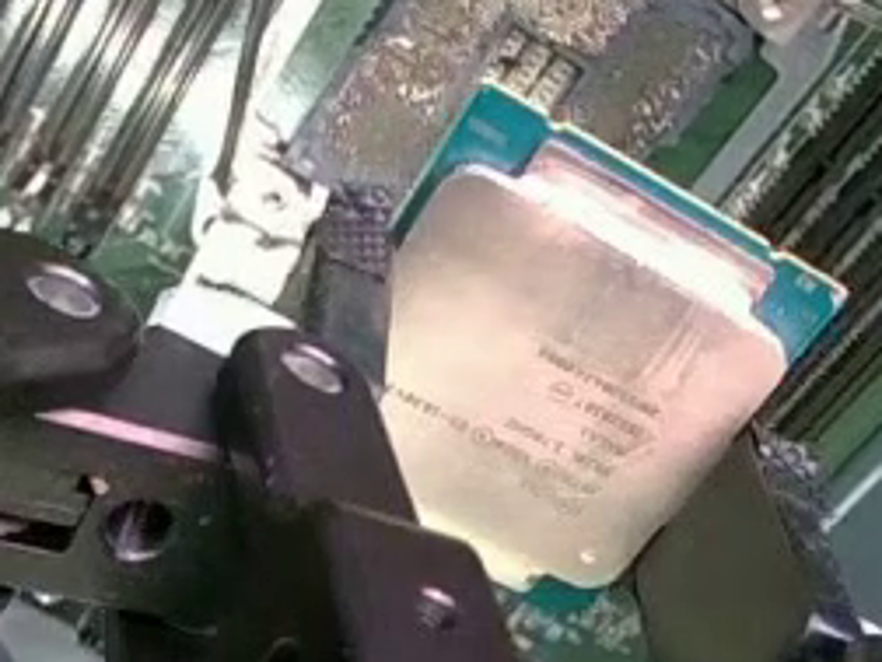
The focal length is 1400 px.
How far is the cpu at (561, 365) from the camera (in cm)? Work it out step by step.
True span ~ 4.1 cm
Edges: (392, 263), (715, 459)
Span in pixels = sqrt((715 - 392)**2 + (459 - 263)**2) = 378 px
Distance = focal length * true span / span in pixels = 1400 * 4.1 / 378 = 15.2 cm
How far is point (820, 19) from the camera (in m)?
0.210
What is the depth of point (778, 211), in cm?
22.7
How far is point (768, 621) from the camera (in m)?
0.133
